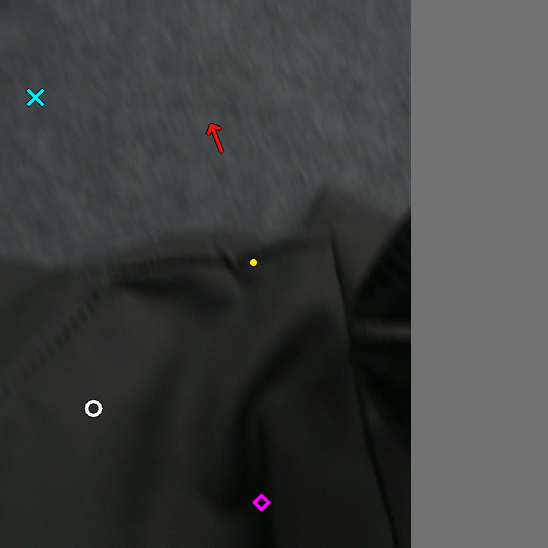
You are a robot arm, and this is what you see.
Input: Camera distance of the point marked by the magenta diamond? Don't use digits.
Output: One hundred forty-four millimetres.
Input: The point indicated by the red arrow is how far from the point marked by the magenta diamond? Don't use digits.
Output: Ninety-three millimetres.
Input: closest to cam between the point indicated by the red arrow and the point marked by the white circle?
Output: The point marked by the white circle.
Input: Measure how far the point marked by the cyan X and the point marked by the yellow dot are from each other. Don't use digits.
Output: Sixty-eight millimetres.
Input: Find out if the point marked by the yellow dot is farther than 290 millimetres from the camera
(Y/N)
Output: N.
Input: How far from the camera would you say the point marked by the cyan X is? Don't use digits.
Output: One hundred sixty-three millimetres.
